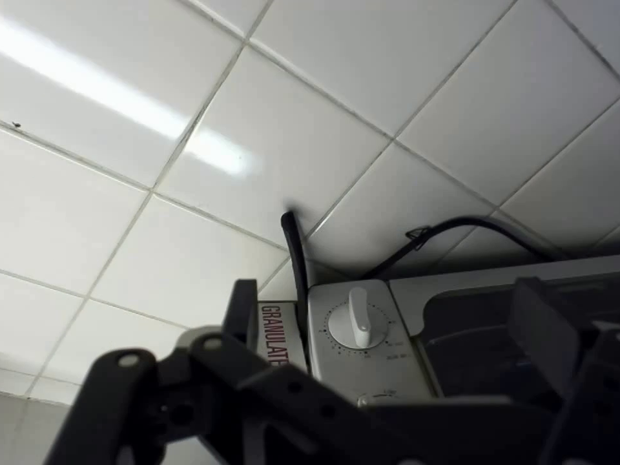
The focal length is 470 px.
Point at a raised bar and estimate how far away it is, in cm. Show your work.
Position in the image: (358, 311)
Endpoints: (356, 287), (363, 348)
Span in pixels = √((363 - 356)² + (348 - 287)²) = 61 px
True span ≈ 4.0 cm
Depth = focal length · true span / span in pixels = 470 · 4.0 / 61 = 30.8 cm
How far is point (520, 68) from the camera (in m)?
0.287
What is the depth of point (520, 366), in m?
0.332
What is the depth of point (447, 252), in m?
0.380
